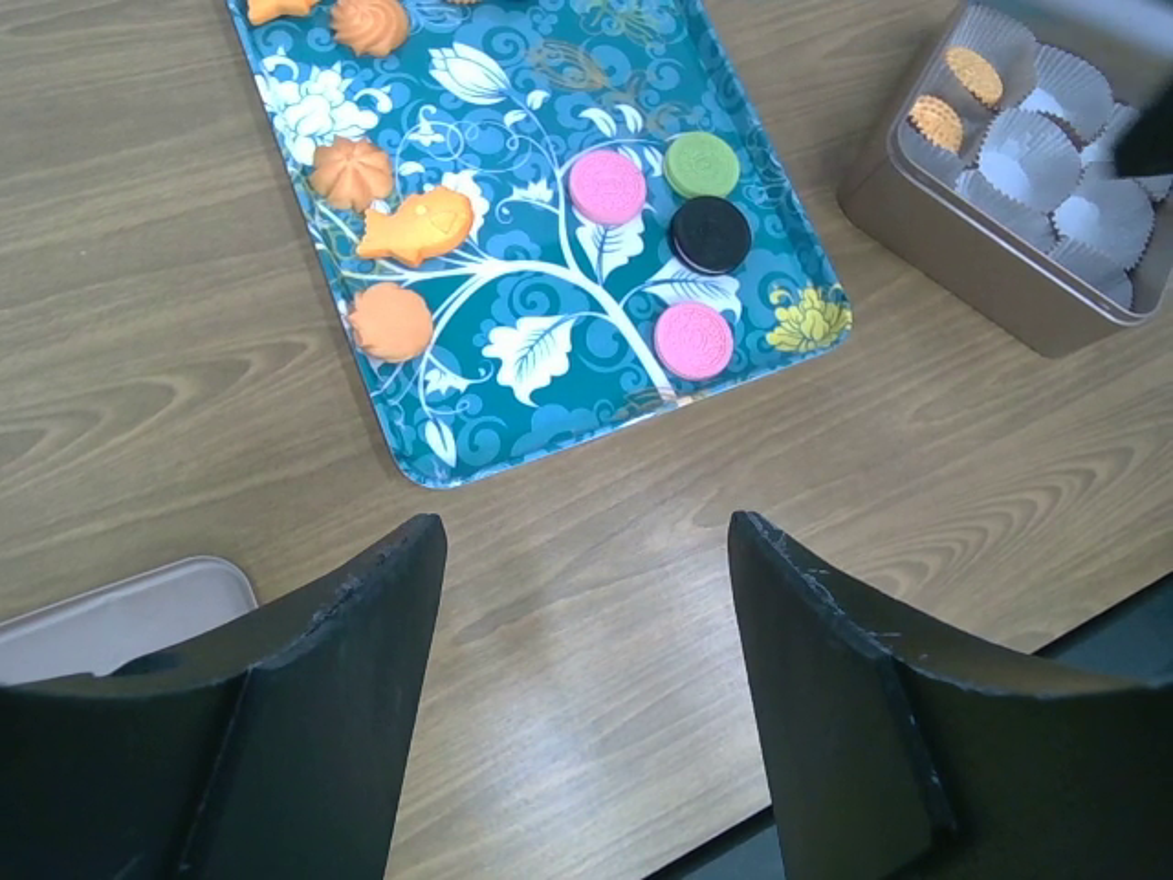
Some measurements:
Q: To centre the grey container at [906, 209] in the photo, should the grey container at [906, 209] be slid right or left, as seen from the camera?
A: Left.
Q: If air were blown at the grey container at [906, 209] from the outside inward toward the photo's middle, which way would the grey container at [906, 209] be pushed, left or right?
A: Left.
